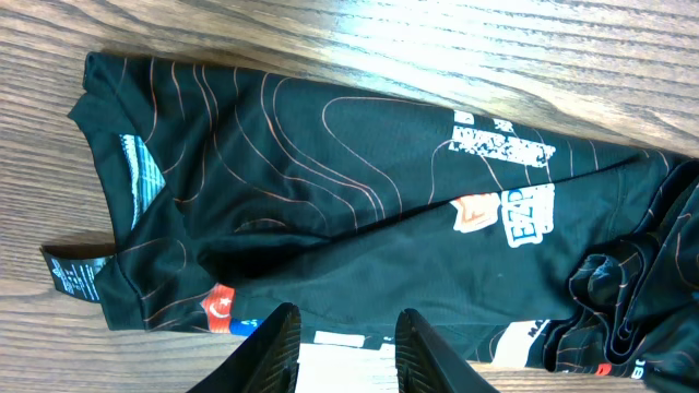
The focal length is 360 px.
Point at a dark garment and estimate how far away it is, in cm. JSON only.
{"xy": [287, 181], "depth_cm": 16.7}
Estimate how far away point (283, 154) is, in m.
0.159
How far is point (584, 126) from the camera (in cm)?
18.3
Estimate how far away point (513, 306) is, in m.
0.209
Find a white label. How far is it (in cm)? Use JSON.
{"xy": [528, 202], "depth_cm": 18.0}
